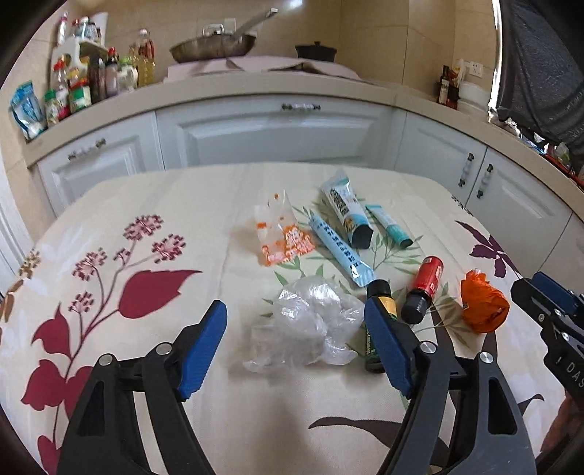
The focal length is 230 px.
I need to know: is pixel column 224, row 393 nearer the camera than pixel column 367, row 148 is?
=> yes
how far pixel column 224, row 393 from pixel column 324, row 114
=> 0.713 m
Say the depth of pixel column 324, row 114.
=> 0.605 m
